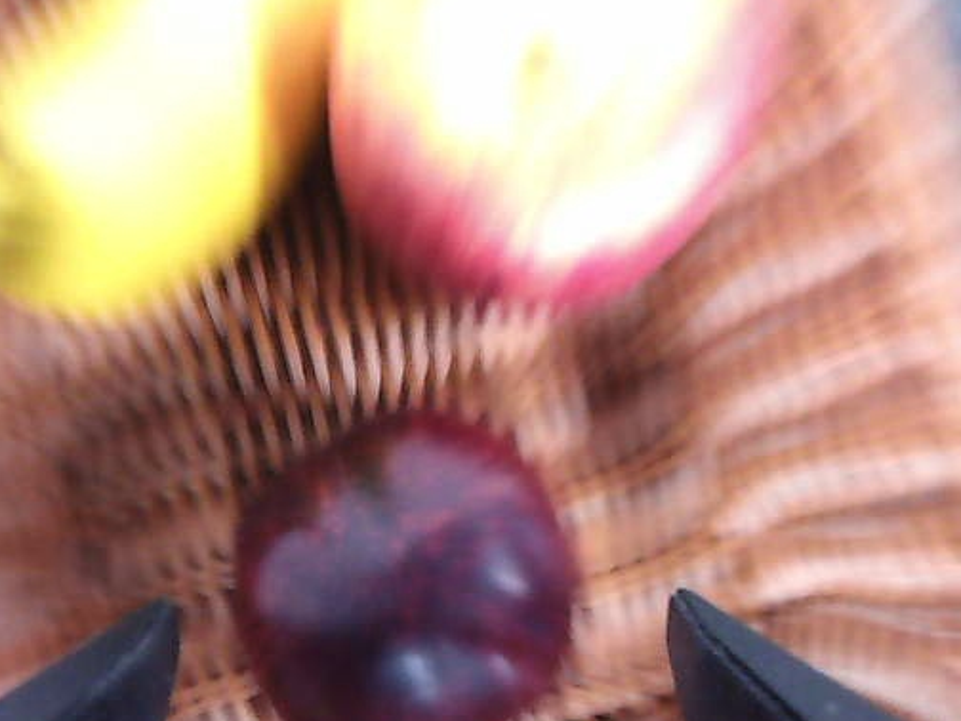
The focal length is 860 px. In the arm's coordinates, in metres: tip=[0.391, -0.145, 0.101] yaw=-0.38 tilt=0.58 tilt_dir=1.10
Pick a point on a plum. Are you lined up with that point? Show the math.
Plum: at (405, 590)
Going straight down, the gripper lands at: (429, 618)
Offset right in the image ≈ -0.004 m
Offset up in the image ≈ 0.005 m
Image right, in the arm's axes = (cos(yaw), sin(yaw)) = (cos(-0.38), sin(-0.38)) = (0.929, -0.371)
Image up, in the arm's axes = (-sin(yaw), cos(yaw)) = (0.371, 0.929)
Move = offset right × image right + offset up × image up = -0.004 × (0.929, -0.371) + 0.005 × (0.371, 0.929) = (-0.002, 0.006) m
New position = tip + move = (0.391, -0.145) + (-0.002, 0.006) = (0.389, -0.139) m
Length of the move = √((-0.002)² + 0.006²) = 0.006 m
Lined up (within 0.02 m)? 0.006 < 0.02, so yes
